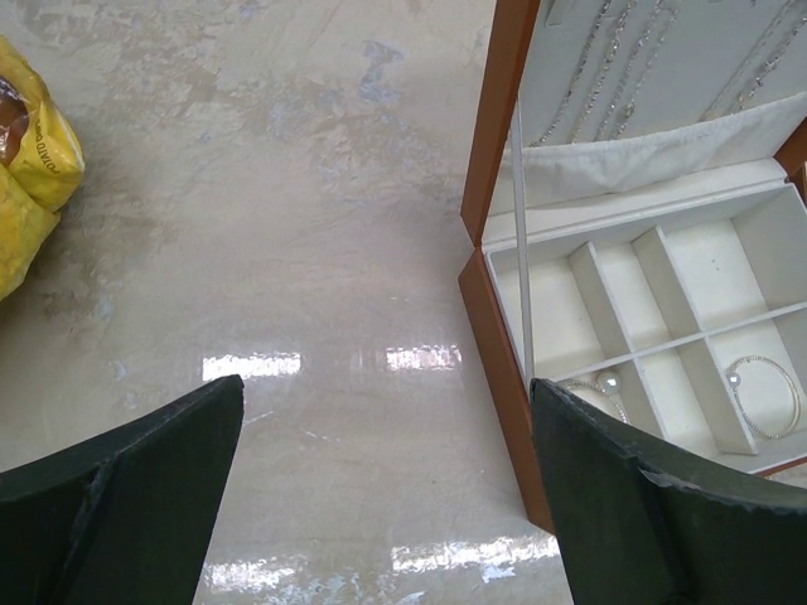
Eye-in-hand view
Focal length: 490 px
The Euclidean distance from the gripper fingertips to the lid at pixel x=639, y=93 is 20.6 cm.
The gap from the gripper tips to the jewelry at pixel x=733, y=377 is around 31.4 cm.
